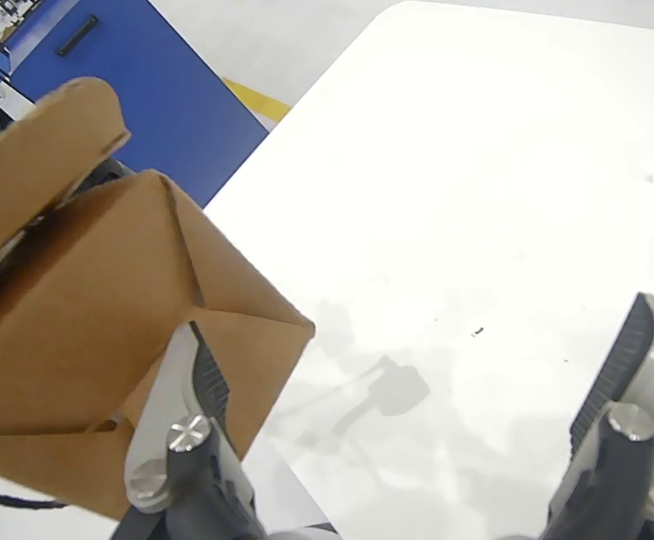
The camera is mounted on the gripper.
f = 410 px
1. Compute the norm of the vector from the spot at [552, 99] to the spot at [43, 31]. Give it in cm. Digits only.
132.0
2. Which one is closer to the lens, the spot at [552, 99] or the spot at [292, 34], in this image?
spot at [552, 99]
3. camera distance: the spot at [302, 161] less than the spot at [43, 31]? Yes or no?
Yes
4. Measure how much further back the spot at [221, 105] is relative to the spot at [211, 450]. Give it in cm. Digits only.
131.5
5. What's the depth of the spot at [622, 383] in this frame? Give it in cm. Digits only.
7.2
